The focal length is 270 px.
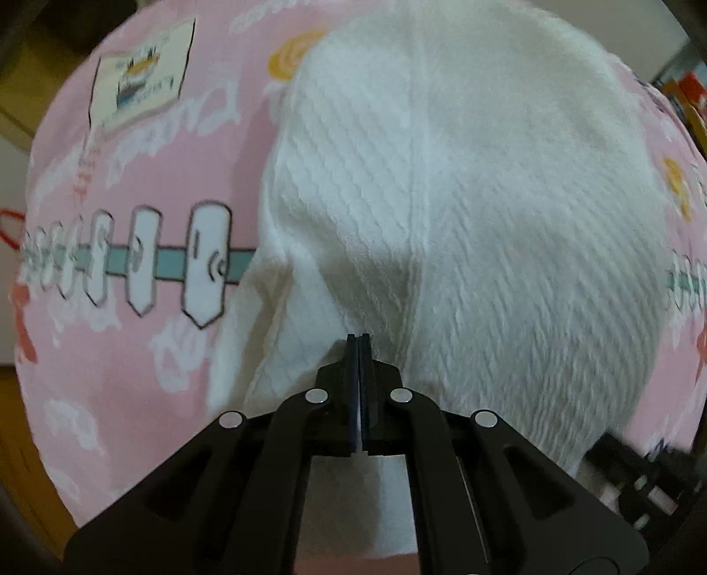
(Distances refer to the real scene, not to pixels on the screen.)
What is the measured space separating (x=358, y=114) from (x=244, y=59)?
19.2cm

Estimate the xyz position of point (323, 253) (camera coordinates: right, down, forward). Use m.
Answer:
(-0.015, -0.011, 0.128)

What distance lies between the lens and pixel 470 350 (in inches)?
4.22

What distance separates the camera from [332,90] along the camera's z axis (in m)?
0.12

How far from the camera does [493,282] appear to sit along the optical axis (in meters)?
0.11

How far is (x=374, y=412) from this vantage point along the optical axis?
0.07 m

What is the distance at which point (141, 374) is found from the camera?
0.493 ft

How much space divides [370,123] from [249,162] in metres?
0.10

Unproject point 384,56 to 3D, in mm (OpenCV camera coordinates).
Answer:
(18, -138, 129)

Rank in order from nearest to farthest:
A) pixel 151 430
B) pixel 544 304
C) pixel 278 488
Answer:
pixel 278 488
pixel 544 304
pixel 151 430

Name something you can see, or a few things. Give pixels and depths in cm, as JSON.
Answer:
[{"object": "pink sheet", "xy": [133, 354], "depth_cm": 15.3}, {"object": "white sweater", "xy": [464, 186], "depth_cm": 11.8}]

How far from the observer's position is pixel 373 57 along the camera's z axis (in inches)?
5.05

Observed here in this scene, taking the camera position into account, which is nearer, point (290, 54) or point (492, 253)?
point (492, 253)

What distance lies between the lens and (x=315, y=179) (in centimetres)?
12.7

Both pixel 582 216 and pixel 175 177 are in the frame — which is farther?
pixel 175 177

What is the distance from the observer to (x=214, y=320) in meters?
0.16

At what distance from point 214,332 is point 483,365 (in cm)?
15.6

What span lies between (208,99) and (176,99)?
0.05 m
